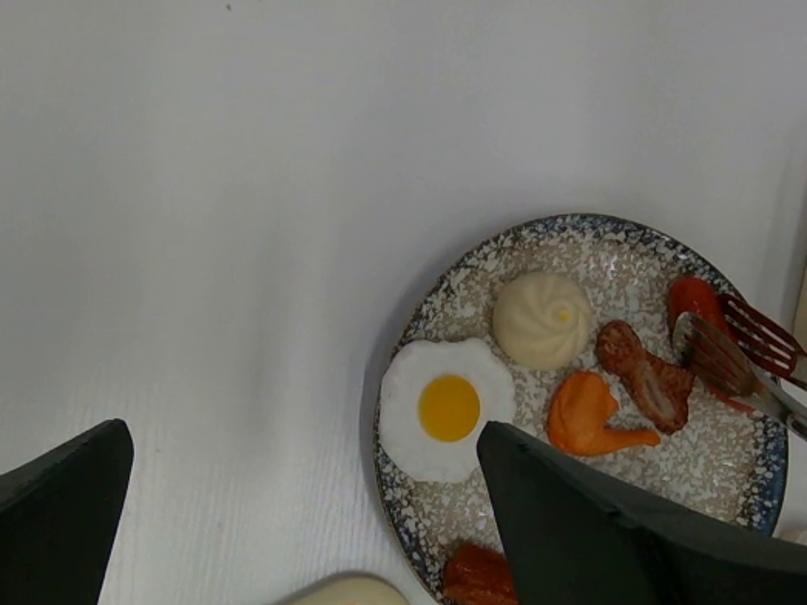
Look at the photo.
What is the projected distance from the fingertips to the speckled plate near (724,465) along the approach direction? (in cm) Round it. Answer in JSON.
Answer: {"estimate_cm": 12}
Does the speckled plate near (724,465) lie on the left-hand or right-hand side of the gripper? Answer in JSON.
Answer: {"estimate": "right"}
